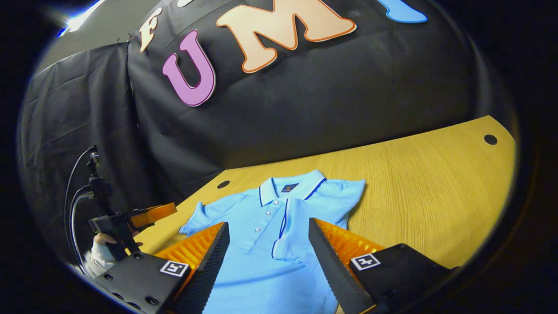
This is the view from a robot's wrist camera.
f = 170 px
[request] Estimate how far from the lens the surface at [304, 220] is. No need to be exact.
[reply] It's 26cm away.
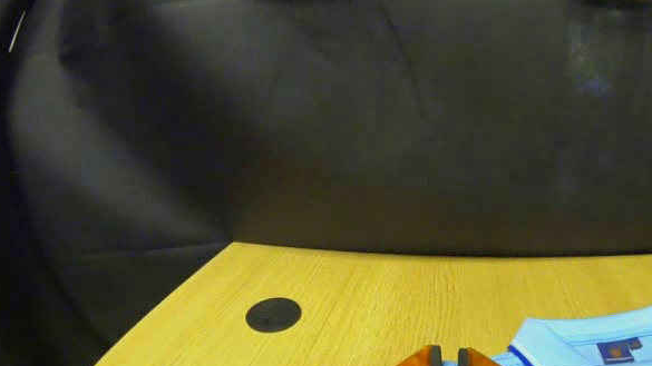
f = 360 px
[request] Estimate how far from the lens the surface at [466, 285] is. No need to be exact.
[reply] It's 31cm away.
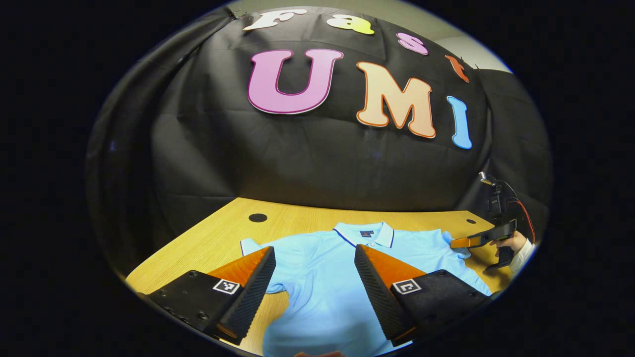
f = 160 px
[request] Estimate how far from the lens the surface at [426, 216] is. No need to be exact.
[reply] It's 47cm away.
